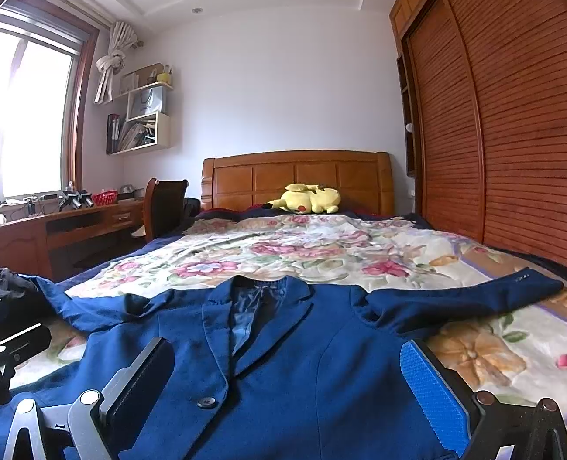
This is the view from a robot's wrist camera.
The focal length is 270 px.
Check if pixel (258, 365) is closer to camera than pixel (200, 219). yes
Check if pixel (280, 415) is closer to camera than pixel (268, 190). yes
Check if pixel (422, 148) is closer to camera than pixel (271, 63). yes
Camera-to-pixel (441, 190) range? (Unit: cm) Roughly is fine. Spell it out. one hundred twenty-eight centimetres
